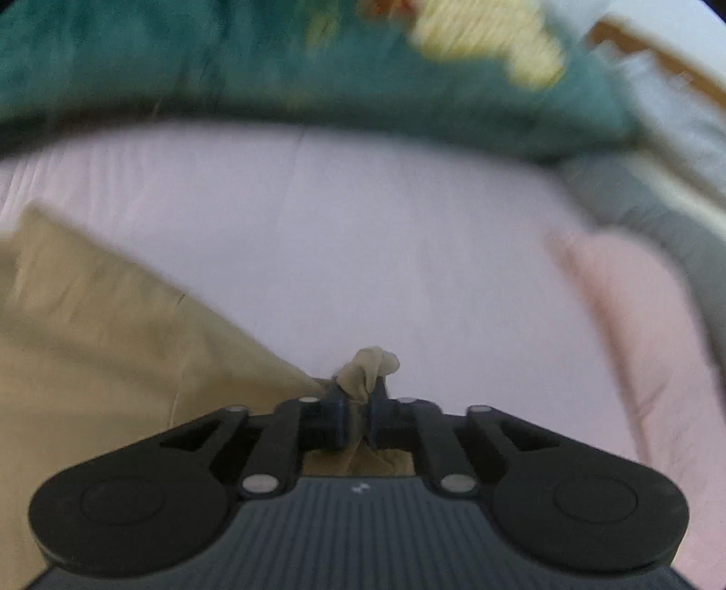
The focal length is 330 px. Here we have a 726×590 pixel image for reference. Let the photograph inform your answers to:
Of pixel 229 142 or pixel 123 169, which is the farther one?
pixel 229 142

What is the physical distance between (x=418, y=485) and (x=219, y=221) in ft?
0.859

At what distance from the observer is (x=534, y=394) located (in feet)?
0.789

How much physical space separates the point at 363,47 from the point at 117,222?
287 millimetres

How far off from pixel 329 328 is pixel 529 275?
236mm

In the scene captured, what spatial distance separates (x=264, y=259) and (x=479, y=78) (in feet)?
1.039

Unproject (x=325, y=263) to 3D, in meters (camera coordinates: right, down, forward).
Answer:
(-0.027, -0.029, 0.262)

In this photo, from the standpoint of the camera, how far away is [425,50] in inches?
10.97

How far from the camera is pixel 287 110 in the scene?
316mm

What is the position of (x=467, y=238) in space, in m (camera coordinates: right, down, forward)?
(0.115, -0.063, 0.336)

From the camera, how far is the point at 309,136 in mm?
372

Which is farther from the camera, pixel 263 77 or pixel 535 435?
pixel 263 77

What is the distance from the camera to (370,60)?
27.8cm

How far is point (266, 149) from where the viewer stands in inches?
13.29

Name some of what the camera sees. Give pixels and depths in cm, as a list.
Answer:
- pink cushion (645,318): 26.4 cm

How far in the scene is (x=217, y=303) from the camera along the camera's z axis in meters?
0.215

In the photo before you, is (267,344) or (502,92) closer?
(267,344)

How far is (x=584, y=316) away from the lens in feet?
1.035
